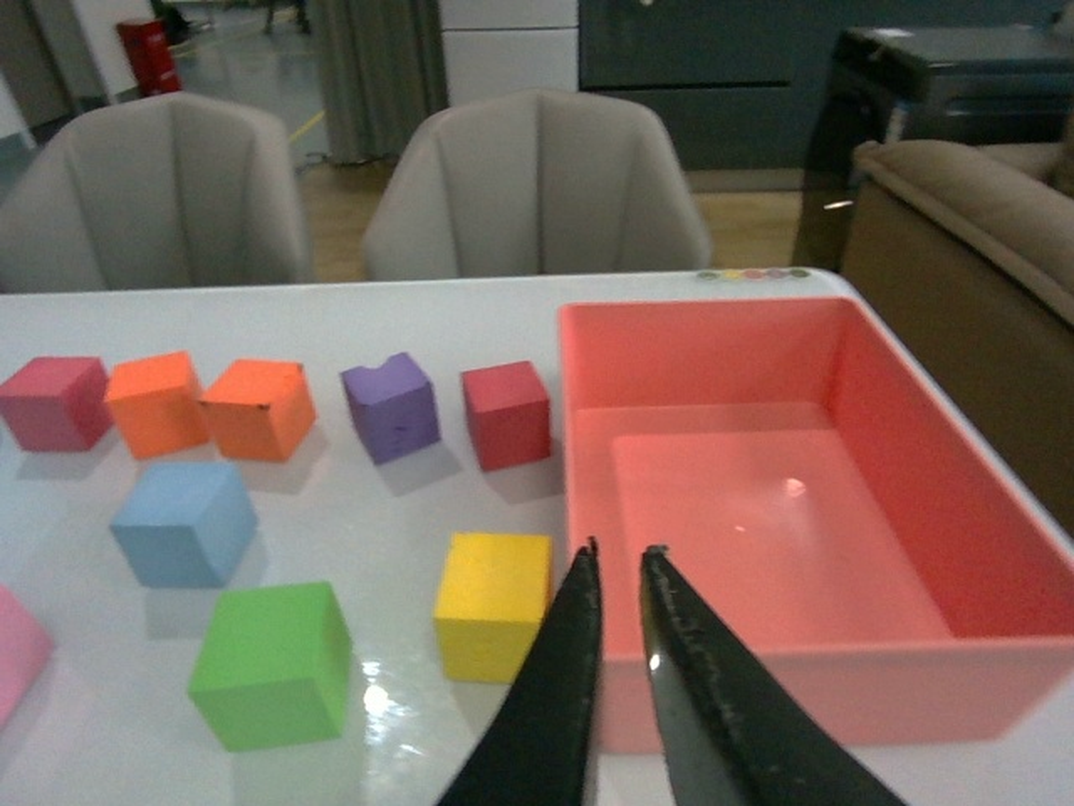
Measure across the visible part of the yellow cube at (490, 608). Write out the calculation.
Physical size ≈ 8.5 cm
Edge pixels: (487, 681), (495, 534)
Size in pixels = sqrt((495 - 487)^2 + (681 - 534)^2) = 147 px
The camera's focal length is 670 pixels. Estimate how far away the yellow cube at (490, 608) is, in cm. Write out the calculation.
Distance from the camera = focal length * physical size / size in pixels = 670 * 8.5 / 147 = 38.7 cm
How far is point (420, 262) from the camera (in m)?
0.954
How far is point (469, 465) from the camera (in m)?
0.553
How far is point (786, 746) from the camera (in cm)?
6.2
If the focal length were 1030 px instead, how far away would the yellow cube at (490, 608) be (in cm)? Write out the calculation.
Distance from the camera = focal length * physical size / size in pixels = 1030 * 8.5 / 147 = 59.6 cm
